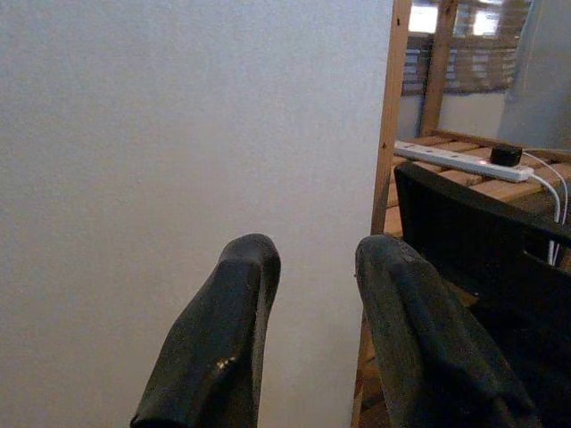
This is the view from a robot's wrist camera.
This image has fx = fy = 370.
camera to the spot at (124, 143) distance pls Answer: Maybe 0.248 metres.
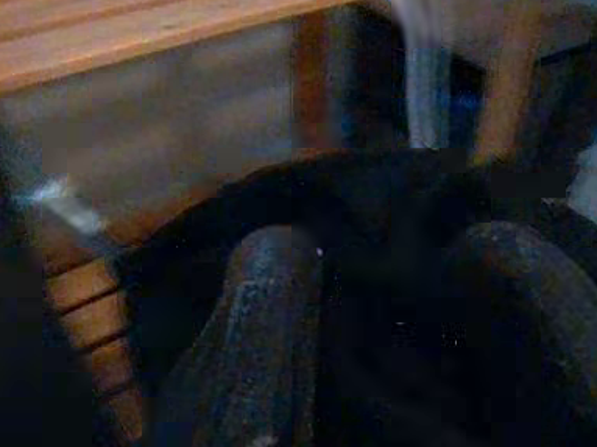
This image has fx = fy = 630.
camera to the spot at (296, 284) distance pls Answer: Maybe 0.080 metres.
